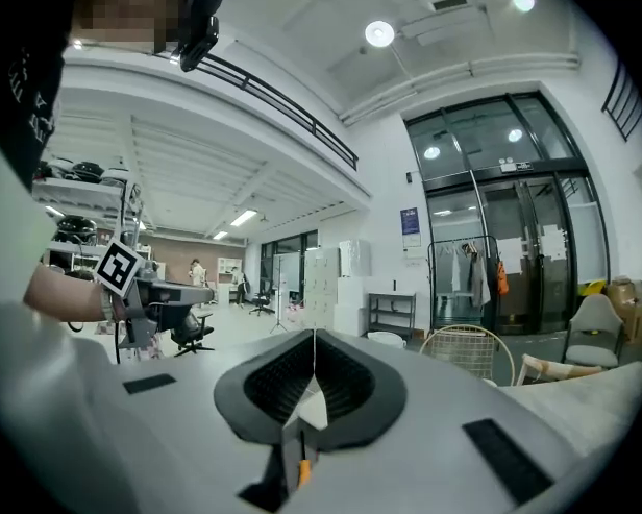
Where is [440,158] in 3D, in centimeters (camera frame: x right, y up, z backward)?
(229.4, 186.1, -231.5)

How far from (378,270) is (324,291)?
3.567 ft

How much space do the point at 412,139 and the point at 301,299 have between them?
488.1cm

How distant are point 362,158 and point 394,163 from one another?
0.789m

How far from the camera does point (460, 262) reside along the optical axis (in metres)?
1.928

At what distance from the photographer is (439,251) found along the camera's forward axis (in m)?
2.251

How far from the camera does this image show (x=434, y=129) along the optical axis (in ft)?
7.687

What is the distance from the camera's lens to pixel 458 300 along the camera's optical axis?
2.003 metres

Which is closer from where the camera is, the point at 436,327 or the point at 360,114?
the point at 436,327

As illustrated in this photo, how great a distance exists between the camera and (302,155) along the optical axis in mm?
1705

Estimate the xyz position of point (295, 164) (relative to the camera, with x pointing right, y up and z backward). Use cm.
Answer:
(-29.8, 110.0, -169.4)

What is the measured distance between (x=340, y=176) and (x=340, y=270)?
1.620 meters

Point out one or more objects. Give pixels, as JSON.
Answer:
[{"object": "orange handle", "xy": [304, 469]}]

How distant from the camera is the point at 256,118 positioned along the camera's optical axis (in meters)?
1.232

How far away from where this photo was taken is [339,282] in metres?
2.740

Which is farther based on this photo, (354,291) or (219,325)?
(219,325)

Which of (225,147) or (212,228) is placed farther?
(212,228)

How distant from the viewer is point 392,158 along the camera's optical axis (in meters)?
2.684
